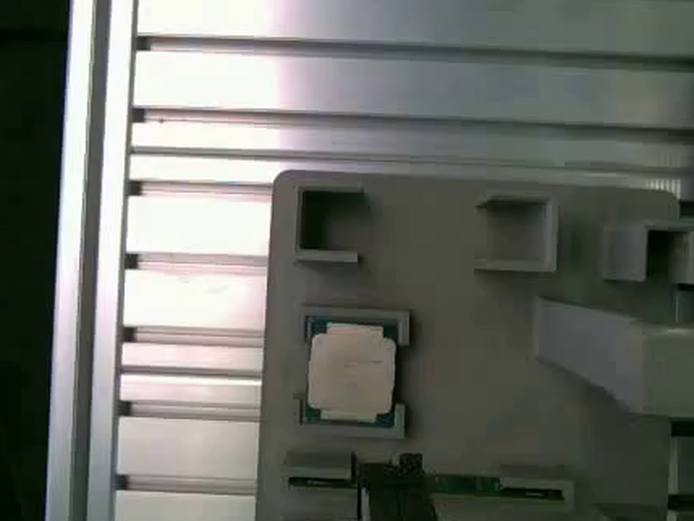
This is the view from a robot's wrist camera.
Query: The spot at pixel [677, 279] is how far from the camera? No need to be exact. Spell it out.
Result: three hundred twelve millimetres
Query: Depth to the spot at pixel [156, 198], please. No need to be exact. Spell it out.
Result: three hundred fifty millimetres
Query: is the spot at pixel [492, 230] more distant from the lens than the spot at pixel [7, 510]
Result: no
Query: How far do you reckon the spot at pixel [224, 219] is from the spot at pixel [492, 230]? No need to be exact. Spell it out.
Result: one hundred forty-four millimetres
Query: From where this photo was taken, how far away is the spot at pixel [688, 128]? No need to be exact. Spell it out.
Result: three hundred forty-five millimetres
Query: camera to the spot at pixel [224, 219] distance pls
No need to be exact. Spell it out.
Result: three hundred forty-nine millimetres
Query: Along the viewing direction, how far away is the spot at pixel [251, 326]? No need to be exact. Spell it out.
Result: three hundred forty-nine millimetres
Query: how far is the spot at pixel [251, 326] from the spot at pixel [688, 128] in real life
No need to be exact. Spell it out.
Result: two hundred sixty-two millimetres
